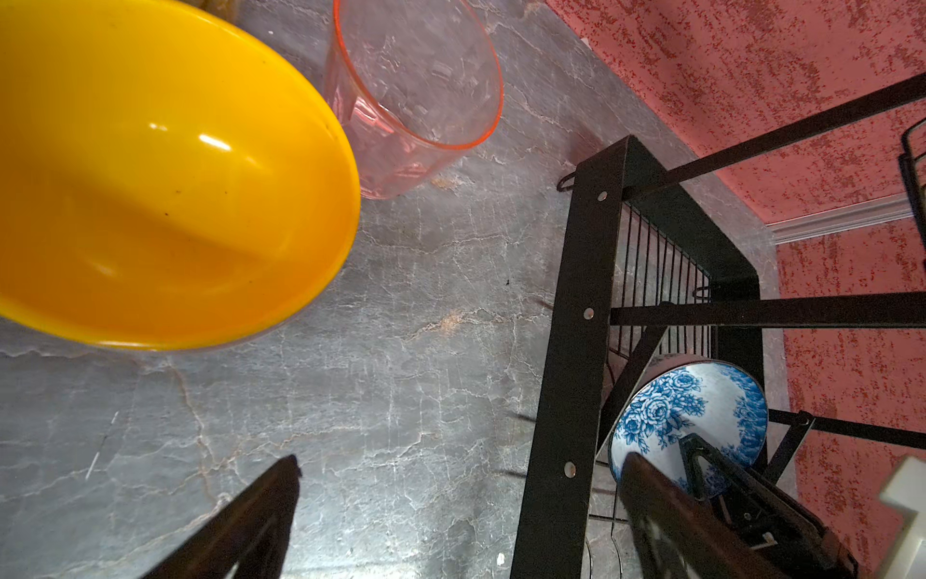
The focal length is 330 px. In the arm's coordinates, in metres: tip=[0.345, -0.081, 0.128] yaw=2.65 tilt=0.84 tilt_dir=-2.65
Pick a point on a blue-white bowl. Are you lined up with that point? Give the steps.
Blue-white bowl: pixel (705, 399)
Where the gripper would land, going straight down: (350, 417)
Error right in the image ≈ 0.239 m
Error up in the image ≈ 0.003 m
Image right, in the arm's axes = (cos(yaw), sin(yaw)) = (cos(2.65), sin(2.65)) = (-0.882, 0.472)
Image up, in the arm's axes = (-sin(yaw), cos(yaw)) = (-0.472, -0.882)
Move = error right × image right + error up × image up = 0.239 × (-0.882, 0.472) + 0.003 × (-0.472, -0.882) = (-0.212, 0.110) m
Target = tip + move = (0.345, -0.081) + (-0.212, 0.110) = (0.133, 0.029) m
Length of the move = √((-0.212)² + 0.110²) = 0.239 m
Lined up (within 0.02 m)? 0.239 ≥ 0.02, so no
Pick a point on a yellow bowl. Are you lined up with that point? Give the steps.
Yellow bowl: pixel (181, 186)
Where the gripper would land, going straight down: (350, 417)
Error right in the image ≈ -0.087 m
Error up in the image ≈ 0.101 m
Image right, in the arm's axes = (cos(yaw), sin(yaw)) = (cos(2.65), sin(2.65)) = (-0.882, 0.472)
Image up, in the arm's axes = (-sin(yaw), cos(yaw)) = (-0.472, -0.882)
Move = error right × image right + error up × image up = -0.087 × (-0.882, 0.472) + 0.101 × (-0.472, -0.882) = (0.029, -0.130) m
Target = tip + move = (0.345, -0.081) + (0.029, -0.130) = (0.374, -0.211) m
Length of the move = √(0.029² + (-0.130)²) = 0.133 m
Lined up (within 0.02 m)? 0.133 ≥ 0.02, so no
